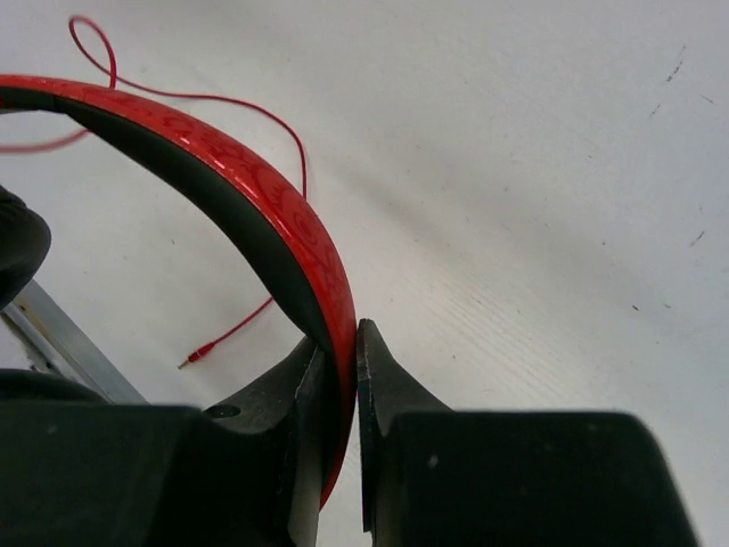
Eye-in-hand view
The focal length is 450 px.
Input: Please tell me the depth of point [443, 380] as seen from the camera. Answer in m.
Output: 0.329
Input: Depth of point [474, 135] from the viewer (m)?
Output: 0.358
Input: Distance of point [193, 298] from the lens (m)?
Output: 0.365
